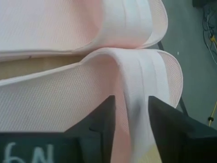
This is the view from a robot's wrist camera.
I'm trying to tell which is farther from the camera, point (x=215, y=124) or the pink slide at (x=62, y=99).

Point (x=215, y=124).

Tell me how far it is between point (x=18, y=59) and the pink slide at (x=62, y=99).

Approx. 48 mm.

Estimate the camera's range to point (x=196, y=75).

Approx. 2046 mm.

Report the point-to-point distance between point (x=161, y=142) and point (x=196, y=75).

Approx. 2323 mm.

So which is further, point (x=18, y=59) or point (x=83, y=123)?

Point (x=18, y=59).

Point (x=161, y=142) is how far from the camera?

Approx. 82 mm.

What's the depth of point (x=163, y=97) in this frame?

Approx. 128 mm.

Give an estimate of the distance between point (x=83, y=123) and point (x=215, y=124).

Approx. 2754 mm.

